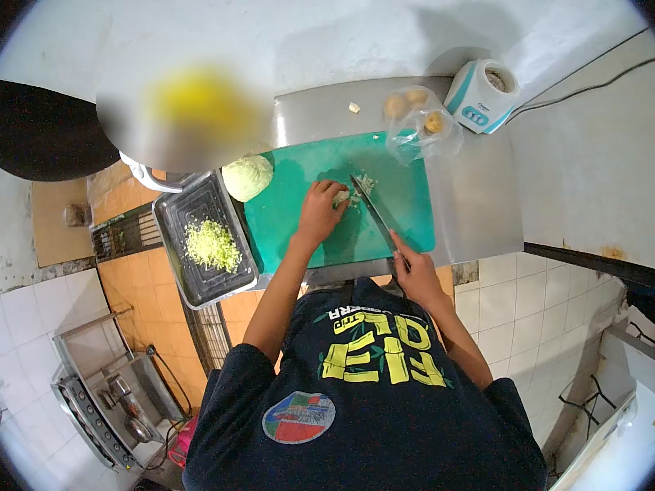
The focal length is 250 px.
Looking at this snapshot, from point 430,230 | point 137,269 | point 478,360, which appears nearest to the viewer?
point 478,360

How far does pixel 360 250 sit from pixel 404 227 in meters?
0.116

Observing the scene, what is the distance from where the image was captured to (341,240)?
23.19 inches

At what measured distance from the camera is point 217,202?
24.21 inches

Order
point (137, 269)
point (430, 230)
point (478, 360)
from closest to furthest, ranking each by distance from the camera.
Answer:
1. point (478, 360)
2. point (430, 230)
3. point (137, 269)

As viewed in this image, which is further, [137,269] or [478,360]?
[137,269]

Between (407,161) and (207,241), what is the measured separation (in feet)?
1.771

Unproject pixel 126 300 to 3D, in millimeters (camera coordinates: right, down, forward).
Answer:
(-1720, 463, 1589)

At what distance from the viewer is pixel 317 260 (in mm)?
600

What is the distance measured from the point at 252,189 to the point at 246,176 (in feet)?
0.156

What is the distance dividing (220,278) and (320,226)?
339 millimetres

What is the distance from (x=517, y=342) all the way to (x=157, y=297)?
2.650m

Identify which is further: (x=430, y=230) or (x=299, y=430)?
(x=430, y=230)

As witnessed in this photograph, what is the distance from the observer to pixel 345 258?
1.940ft

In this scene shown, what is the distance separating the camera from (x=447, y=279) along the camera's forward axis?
1316 millimetres

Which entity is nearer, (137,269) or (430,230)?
(430,230)

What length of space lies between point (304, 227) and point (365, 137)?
258 mm

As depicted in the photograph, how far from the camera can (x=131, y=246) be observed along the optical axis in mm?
1647

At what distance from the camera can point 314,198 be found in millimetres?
498

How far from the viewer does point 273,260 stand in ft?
1.990

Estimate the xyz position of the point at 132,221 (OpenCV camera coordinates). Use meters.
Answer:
(-1.574, -0.197, 1.575)

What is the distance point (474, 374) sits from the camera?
359 mm

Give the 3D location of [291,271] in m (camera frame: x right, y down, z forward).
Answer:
(-0.066, 0.048, 0.457)
